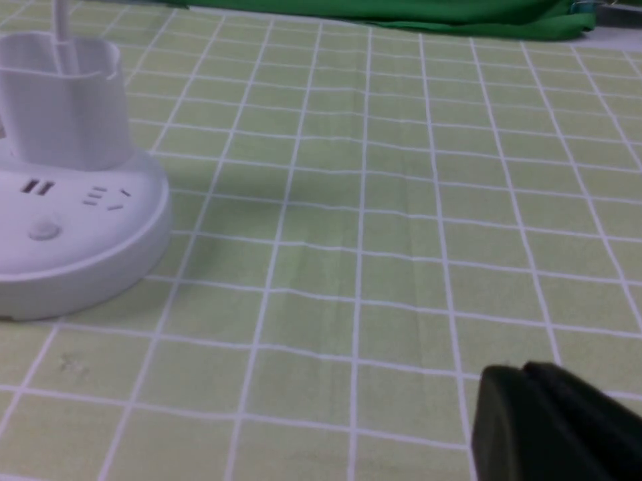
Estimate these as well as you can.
From this vantage point, how far off is the surface at (307, 244)? A rough figure will do. Say it as you would aloud. Thirty-five centimetres
From this vantage point, how far off is the surface at (324, 339)? A rough figure will do. Say it as you would aloud. Thirty centimetres
From this vantage point, how far off is the surface at (474, 375)? A rough figure will do. Say it as you would aloud. Twenty-nine centimetres
